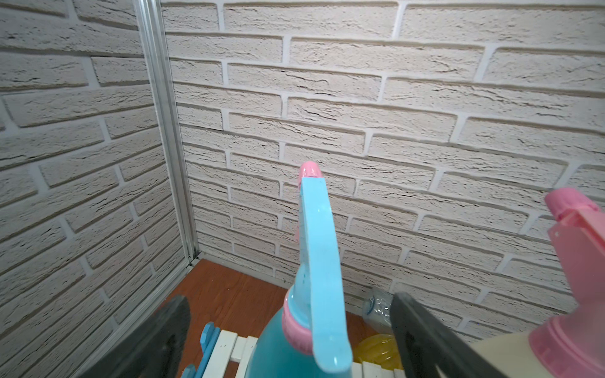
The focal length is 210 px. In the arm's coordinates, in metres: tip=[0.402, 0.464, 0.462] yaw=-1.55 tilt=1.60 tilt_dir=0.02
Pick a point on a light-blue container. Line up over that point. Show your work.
Light-blue container: at (314, 301)
Where the gripper would land: (293, 306)
Error right in the image ~ 0.006 m
Error up in the image ~ -0.022 m (measured in the arm's xy plane; from this camera angle, the point appears above the landing spot)
Image right, in the arm's axes = (cos(yaw), sin(yaw)) = (cos(-1.55), sin(-1.55)) = (0.021, -1.000)
Image up, in the arm's axes = (-sin(yaw), cos(yaw)) = (1.000, 0.021)
Move = error right * image right + error up * image up = 0.006 * (0.021, -1.000) + (-0.022) * (1.000, 0.021) = (-0.022, -0.006) m
Goal = tip + move = (0.402, 0.464) + (-0.022, -0.006) = (0.380, 0.458) m
Distance to move = sqrt((-0.022)**2 + (-0.006)**2) = 0.023 m
Lined up to begin with (within 0.02 m)? 0.023 >= 0.02, so no
